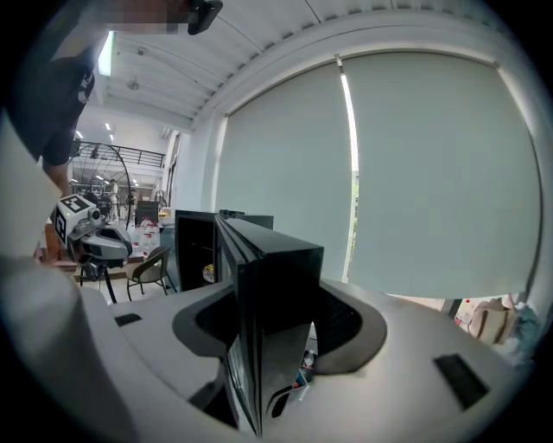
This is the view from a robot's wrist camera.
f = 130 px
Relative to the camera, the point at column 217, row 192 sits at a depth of 186.6 cm.
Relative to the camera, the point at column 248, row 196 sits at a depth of 143.0 cm.
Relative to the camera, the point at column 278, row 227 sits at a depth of 117.8 cm.
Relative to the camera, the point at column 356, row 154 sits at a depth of 79.0 cm.
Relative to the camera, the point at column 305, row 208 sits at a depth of 102.7 cm.
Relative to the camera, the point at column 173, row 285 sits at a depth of 123.9 cm.
